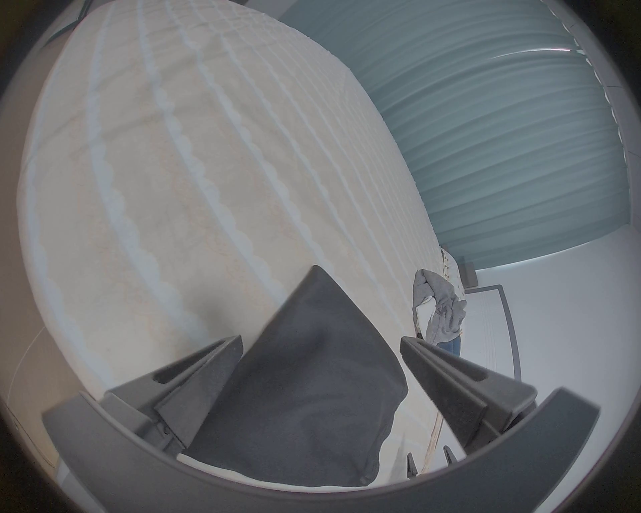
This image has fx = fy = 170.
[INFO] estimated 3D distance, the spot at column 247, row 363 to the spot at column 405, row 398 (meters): 0.441
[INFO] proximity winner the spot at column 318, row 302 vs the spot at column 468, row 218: spot at column 318, row 302
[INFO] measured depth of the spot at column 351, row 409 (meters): 0.181
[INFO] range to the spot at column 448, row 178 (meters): 1.124
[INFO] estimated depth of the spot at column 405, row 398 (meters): 0.333
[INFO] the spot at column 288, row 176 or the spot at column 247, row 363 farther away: spot at column 288, row 176
